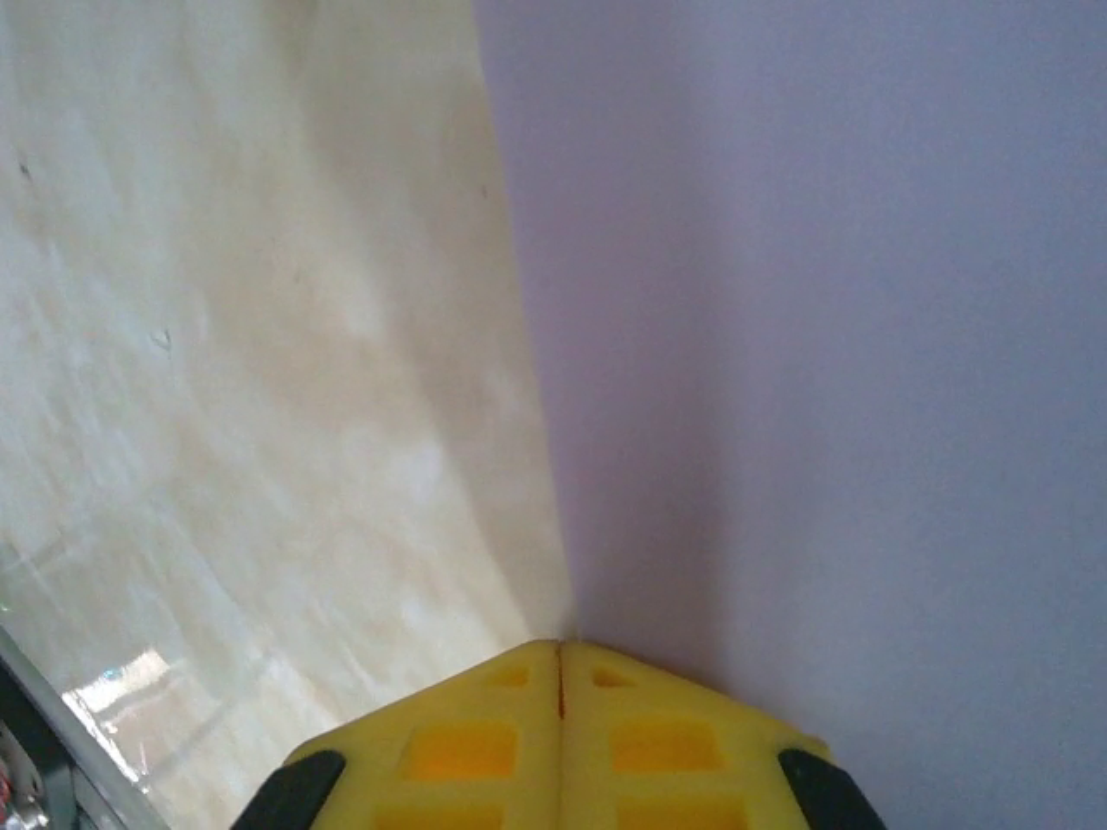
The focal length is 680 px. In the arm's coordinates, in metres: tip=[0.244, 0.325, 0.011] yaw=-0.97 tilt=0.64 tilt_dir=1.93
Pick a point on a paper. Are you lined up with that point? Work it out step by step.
Paper: pixel (831, 346)
Spot straight below the gripper: (566, 672)
Gap right in the image: about 0.030 m
Gap up in the image: about 0.050 m
Image right, in the arm's axes = (cos(yaw), sin(yaw)) = (cos(-0.97), sin(-0.97)) = (0.565, -0.825)
Image up, in the arm's axes = (-sin(yaw), cos(yaw)) = (0.825, 0.565)
Move = gap right * image right + gap up * image up = 0.030 * (0.565, -0.825) + 0.050 * (0.825, 0.565) = (0.058, 0.003) m
New position = tip + move = (0.244, 0.325) + (0.058, 0.003) = (0.302, 0.328) m
Distance to move = sqrt(0.058^2 + 0.003^2) = 0.058 m
Lined up (within 0.02 m)? 0.058 >= 0.02, so no
